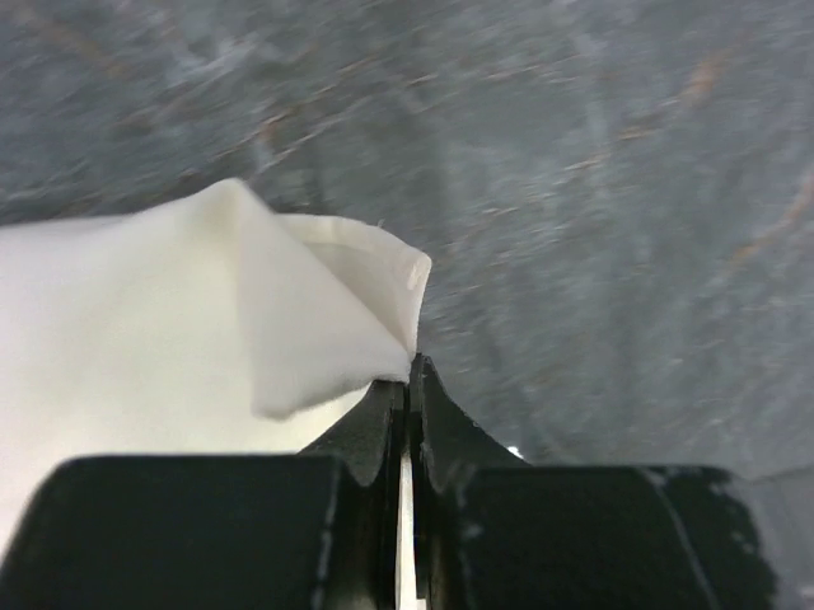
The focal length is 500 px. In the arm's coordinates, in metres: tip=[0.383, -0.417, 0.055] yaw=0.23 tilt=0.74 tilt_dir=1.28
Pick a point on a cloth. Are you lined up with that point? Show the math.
Cloth: at (191, 324)
Going straight down, the gripper lands at: (399, 361)
Error right in the picture ≈ -0.058 m
Error up in the picture ≈ 0.011 m
Picture right, in the arm's axes = (cos(yaw), sin(yaw)) = (cos(0.23), sin(0.23)) = (0.974, 0.228)
Picture up, in the arm's axes = (-sin(yaw), cos(yaw)) = (-0.228, 0.974)
Move = error right × picture right + error up × picture up = -0.058 × (0.974, 0.228) + 0.011 × (-0.228, 0.974) = (-0.059, -0.003) m
Target = tip + move = (0.383, -0.417) + (-0.059, -0.003) = (0.324, -0.420) m
Length of the move = √((-0.059)² + (-0.003)²) = 0.059 m
Lined up (within 0.02 m)? 0.059 ≥ 0.02, so no
